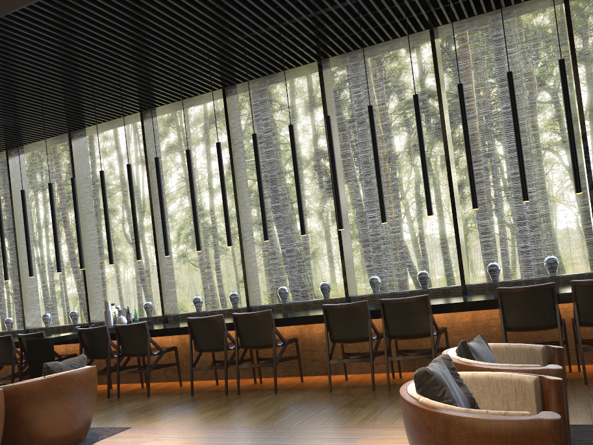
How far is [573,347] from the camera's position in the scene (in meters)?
5.22

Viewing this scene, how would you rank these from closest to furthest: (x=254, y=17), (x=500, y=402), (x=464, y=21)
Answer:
(x=500, y=402) → (x=254, y=17) → (x=464, y=21)

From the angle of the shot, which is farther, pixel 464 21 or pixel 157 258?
pixel 157 258

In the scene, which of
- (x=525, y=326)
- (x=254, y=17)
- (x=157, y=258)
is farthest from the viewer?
(x=157, y=258)

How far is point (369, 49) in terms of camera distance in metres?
7.55

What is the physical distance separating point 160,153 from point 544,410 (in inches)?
294

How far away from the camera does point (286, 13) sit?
22.4ft

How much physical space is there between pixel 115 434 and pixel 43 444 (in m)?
0.60

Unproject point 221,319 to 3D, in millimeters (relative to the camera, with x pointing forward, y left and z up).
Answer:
(5946, 777, -1015)

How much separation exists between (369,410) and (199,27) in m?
4.41

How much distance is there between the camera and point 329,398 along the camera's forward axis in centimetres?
504

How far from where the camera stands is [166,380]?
717 centimetres

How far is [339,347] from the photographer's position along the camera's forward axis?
620cm

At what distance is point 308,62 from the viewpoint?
776 cm

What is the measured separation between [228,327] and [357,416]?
98.1 inches

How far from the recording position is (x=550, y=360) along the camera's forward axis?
10.4 feet

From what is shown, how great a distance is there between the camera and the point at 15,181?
10297mm

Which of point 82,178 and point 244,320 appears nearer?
point 244,320

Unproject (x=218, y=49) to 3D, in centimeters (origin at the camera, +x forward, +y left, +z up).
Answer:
(710, 94, 207)

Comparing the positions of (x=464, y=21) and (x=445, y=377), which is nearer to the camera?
(x=445, y=377)

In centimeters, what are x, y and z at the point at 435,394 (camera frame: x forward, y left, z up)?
(210, -52, -64)

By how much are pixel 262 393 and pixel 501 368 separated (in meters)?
3.48

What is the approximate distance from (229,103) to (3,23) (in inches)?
127
